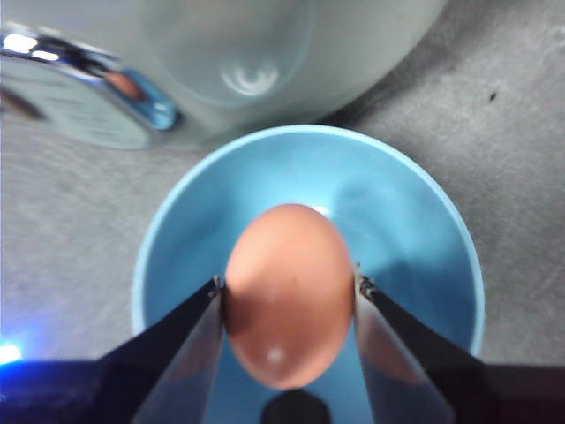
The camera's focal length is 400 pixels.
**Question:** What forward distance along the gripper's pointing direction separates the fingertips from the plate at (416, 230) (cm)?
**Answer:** Approximately 3.9 cm.

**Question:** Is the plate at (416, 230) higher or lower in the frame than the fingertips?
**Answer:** In the frame, the plate at (416, 230) appears higher than the fingertips.

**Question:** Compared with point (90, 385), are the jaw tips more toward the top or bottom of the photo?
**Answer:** The jaw tips are closer to the top edge than point (90, 385).

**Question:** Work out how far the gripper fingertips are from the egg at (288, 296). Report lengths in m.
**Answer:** Roughly 0.014 m.

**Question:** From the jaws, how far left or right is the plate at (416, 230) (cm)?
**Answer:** Looks like 4.9 cm to the right.

